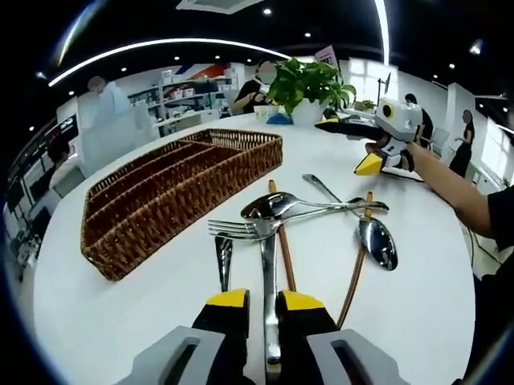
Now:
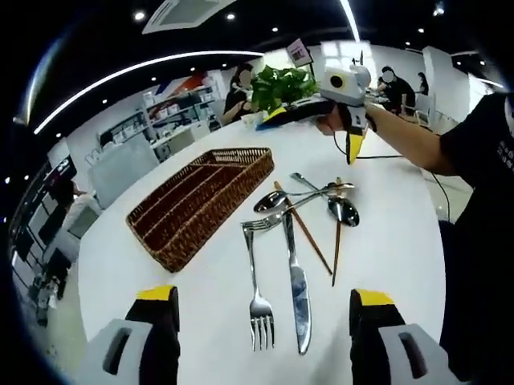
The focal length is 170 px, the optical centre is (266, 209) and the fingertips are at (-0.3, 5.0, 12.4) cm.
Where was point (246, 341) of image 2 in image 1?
out of view
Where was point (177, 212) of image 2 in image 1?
[135, 194]
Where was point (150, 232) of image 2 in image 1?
[97, 214]
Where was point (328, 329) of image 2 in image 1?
out of view
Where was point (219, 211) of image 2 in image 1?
[188, 205]
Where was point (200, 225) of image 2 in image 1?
[152, 221]
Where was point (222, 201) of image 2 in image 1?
[195, 192]
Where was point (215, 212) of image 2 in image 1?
[181, 206]
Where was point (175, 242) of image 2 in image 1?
[109, 240]
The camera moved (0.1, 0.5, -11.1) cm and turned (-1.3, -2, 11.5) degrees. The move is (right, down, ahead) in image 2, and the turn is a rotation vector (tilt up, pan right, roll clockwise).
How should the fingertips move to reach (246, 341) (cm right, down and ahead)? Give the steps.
Match in image 1: out of view, so can't triangulate
Depth ≈ 14.0 cm
Right of the camera ≈ -2.1 cm
Down from the camera ≈ 14.0 cm
Offset = (right, down, depth) - fingertips = (-2.1, 14.0, 14.0) - (-0.3, 5.0, 12.4) = (-1.8, 9.0, 1.6) cm
Between the fingers? no
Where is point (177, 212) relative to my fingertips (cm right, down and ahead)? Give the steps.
Match in image 1: (135, 194)
Lens distortion: too large to triangulate
Depth ≈ 30.1 cm
Right of the camera ≈ -17.6 cm
Down from the camera ≈ 0.5 cm
Offset = (right, down, depth) - fingertips = (-17.6, 0.5, 30.1) - (-0.3, 5.0, 12.4) = (-17.3, -4.5, 17.7) cm
Between the fingers? no
